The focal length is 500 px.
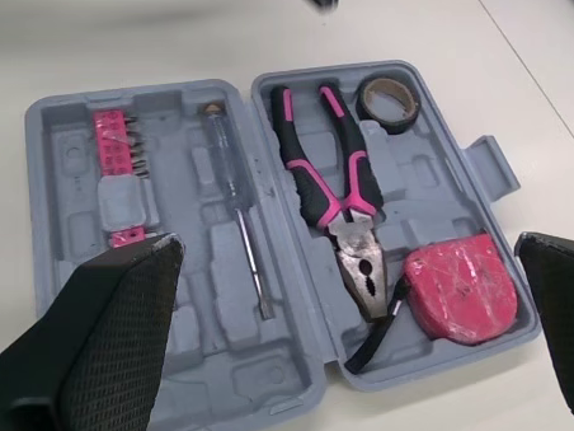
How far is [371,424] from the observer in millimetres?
239

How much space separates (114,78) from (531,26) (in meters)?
0.35

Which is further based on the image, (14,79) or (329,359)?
(14,79)

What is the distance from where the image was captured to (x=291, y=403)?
0.722ft

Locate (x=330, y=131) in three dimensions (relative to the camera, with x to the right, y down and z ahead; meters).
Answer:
(0.028, -0.053, 0.313)

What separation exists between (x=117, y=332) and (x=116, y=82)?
0.915ft

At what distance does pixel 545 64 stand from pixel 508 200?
0.15 metres

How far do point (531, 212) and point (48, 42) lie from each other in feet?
1.09

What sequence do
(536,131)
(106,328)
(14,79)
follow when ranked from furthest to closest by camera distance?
(536,131), (14,79), (106,328)

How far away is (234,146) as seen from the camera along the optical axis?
28.9 cm

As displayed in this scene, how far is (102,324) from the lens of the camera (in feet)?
0.22

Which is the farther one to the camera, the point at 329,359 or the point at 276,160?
the point at 276,160

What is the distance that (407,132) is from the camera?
0.32 m

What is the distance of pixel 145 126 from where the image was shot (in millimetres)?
294

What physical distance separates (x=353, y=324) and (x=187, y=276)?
3.42 inches

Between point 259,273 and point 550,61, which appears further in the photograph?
point 550,61

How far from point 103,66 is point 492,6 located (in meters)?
0.33

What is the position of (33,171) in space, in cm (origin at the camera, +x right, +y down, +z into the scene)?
(-13.2, -2.3, 26.4)

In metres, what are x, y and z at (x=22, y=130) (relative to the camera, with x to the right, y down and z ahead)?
(-0.153, -0.049, 0.293)

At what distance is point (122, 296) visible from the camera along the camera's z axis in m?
0.07

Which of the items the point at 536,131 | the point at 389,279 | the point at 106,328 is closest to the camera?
the point at 106,328

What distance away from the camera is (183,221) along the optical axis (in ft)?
0.88

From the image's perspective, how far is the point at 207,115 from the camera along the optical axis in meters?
0.30
